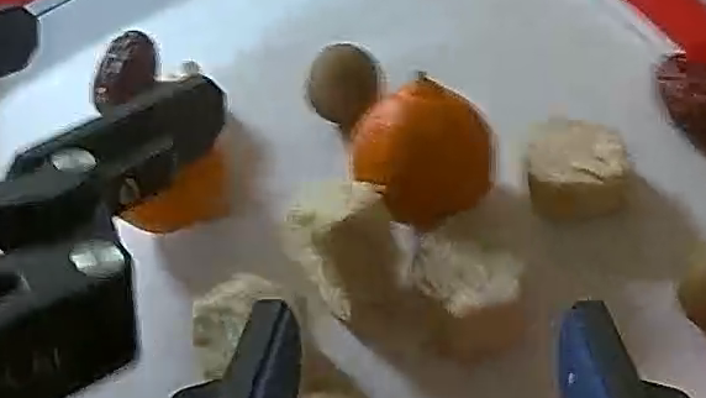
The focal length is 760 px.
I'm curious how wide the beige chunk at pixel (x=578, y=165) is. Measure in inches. Close to 1.0 in.
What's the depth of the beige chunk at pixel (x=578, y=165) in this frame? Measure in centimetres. About 18.0 cm.
